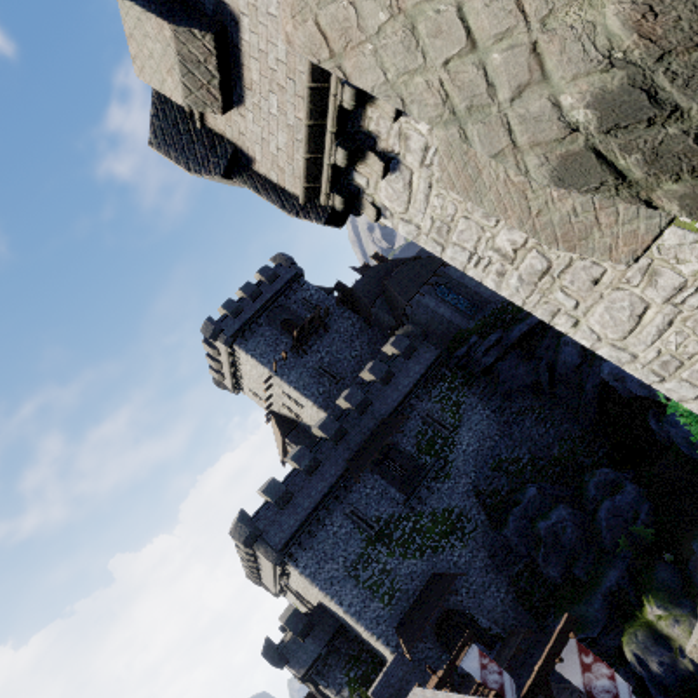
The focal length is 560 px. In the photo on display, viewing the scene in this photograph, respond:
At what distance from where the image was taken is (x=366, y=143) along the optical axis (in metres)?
8.54

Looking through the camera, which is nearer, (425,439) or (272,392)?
(425,439)

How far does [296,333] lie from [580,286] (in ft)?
132

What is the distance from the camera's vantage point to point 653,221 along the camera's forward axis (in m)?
4.47

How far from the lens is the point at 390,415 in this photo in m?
41.2

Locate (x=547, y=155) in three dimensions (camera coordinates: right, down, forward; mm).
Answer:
(636, -625, 1931)

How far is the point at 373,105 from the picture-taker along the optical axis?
787cm

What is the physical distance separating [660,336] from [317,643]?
36280 mm

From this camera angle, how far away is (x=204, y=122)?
997cm

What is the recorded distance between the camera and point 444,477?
39.6 metres

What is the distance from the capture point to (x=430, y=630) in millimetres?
34388

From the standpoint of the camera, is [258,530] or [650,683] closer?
[650,683]

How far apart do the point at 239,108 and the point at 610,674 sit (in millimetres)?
17951

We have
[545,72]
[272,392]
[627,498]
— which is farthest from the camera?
[272,392]

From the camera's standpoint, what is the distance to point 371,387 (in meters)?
42.1

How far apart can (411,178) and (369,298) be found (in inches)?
1642

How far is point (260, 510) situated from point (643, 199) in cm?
3709

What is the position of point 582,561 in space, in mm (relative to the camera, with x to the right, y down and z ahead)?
(13494, 12544, 33706)

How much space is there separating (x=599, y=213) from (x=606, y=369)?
119ft

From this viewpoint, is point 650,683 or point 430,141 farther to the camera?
point 650,683

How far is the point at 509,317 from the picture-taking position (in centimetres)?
4627

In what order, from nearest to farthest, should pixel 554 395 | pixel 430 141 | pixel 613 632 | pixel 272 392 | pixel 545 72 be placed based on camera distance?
pixel 545 72
pixel 430 141
pixel 613 632
pixel 554 395
pixel 272 392

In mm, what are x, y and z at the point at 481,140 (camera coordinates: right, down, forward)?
(447, -719, 2029)
